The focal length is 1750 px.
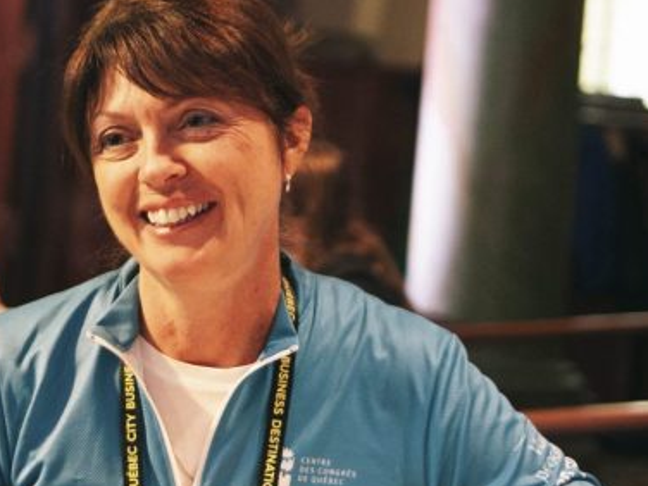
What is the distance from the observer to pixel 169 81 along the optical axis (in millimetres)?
1990

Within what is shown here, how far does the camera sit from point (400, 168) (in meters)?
9.82

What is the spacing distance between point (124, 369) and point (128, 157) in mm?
258

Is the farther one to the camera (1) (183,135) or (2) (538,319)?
(2) (538,319)

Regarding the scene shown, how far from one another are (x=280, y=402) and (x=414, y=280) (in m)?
5.61

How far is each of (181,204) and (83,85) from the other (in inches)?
7.9

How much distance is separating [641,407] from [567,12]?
373 cm

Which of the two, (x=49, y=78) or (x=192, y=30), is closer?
(x=192, y=30)

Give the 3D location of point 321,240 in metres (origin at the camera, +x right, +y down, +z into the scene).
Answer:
(-0.01, -0.01, 4.10)

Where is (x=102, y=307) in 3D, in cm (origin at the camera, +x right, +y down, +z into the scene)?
(-26, 7, 202)

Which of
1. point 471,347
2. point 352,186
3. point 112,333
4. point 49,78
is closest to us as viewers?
point 112,333

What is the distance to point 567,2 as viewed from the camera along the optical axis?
7.23 m

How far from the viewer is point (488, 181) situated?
7.28 m

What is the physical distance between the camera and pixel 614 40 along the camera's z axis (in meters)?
11.9

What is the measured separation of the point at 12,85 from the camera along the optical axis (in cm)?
1057

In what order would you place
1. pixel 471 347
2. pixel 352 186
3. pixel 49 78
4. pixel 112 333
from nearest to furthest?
pixel 112 333
pixel 352 186
pixel 471 347
pixel 49 78

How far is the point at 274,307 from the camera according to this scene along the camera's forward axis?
206 centimetres

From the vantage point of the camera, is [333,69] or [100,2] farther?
[333,69]

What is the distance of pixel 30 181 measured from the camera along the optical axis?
30.3 ft

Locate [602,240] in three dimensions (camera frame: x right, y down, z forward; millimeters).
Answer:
(1504, -12, 9762)

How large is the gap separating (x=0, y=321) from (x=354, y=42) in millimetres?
7900

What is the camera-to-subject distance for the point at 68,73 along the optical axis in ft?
6.88

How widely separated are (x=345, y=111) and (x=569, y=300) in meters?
1.64
